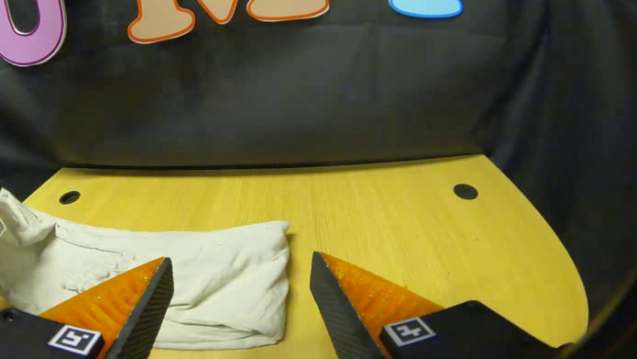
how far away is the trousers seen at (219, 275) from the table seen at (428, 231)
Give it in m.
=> ~0.364 m
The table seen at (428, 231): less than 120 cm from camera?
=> Yes.
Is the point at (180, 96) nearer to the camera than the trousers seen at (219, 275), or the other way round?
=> It's the trousers seen at (219, 275).
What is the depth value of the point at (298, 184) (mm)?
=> 636 mm or so.
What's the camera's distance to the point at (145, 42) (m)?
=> 0.417 m or so.
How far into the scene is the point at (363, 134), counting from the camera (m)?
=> That's 0.615 m.
